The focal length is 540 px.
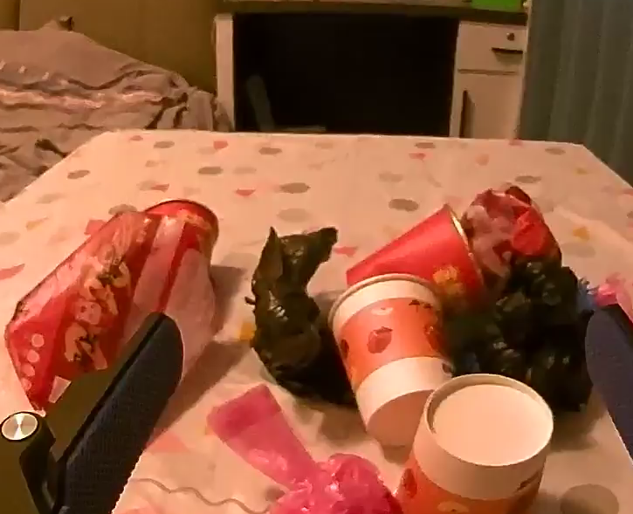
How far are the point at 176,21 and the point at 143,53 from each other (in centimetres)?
16.5

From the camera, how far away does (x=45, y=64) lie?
155.4cm

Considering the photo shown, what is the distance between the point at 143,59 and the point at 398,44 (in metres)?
0.896

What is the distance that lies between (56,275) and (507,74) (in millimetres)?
1469

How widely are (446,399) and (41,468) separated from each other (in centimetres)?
17.9

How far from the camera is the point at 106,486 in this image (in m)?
0.082

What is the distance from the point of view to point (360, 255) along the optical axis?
47.9 centimetres

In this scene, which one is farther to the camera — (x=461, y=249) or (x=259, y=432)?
(x=461, y=249)

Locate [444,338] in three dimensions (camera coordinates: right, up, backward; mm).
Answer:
(72, -47, -297)

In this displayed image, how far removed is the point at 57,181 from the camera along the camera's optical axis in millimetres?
631

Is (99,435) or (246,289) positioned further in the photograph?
(246,289)

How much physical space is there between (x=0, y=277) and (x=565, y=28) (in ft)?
4.143

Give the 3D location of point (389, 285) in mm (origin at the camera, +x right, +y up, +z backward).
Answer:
(43, -17, -312)

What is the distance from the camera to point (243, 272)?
453 millimetres

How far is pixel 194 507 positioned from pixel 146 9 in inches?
72.11

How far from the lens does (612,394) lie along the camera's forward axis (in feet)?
0.309

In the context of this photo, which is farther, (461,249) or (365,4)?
(365,4)

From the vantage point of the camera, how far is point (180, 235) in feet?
1.131

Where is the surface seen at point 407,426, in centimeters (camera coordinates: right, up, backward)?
(4.6, -9.1, -27.2)

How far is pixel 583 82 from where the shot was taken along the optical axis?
3.413 feet

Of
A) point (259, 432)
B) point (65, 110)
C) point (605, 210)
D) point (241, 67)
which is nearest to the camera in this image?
point (259, 432)

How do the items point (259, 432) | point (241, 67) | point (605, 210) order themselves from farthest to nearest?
point (241, 67)
point (605, 210)
point (259, 432)

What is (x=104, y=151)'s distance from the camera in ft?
2.395
